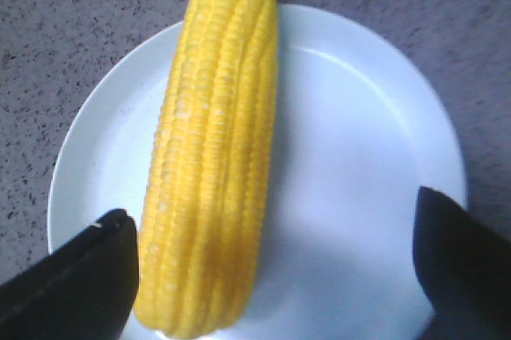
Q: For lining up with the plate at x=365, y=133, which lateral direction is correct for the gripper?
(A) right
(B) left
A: A
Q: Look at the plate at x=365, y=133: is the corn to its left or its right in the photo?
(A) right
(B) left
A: B
